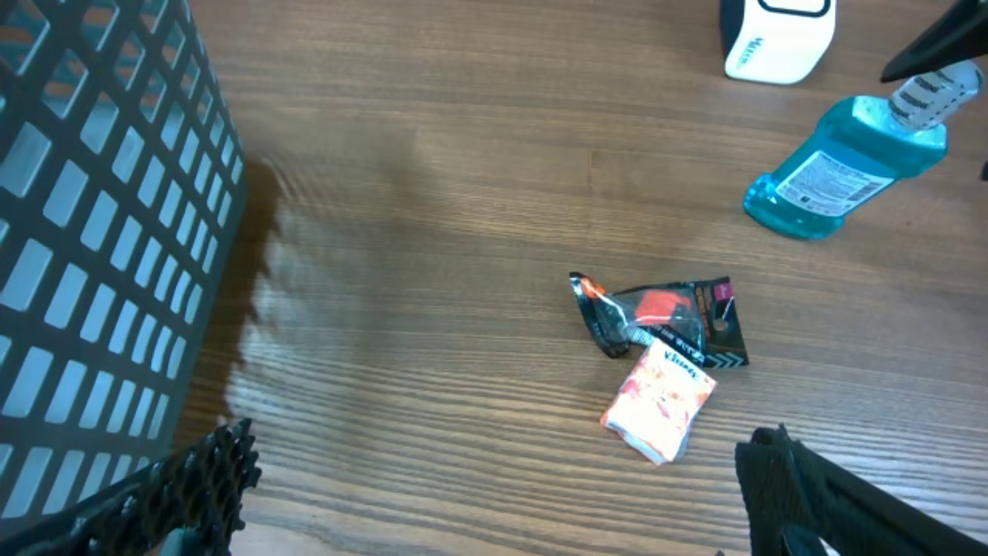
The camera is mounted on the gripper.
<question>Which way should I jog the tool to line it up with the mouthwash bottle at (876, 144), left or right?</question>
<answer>right</answer>
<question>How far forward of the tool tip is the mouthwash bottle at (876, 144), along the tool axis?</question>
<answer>10.5 in</answer>
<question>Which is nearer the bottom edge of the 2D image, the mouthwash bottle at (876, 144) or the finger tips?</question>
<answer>the finger tips</answer>
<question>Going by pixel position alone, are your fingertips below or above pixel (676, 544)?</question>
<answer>above</answer>
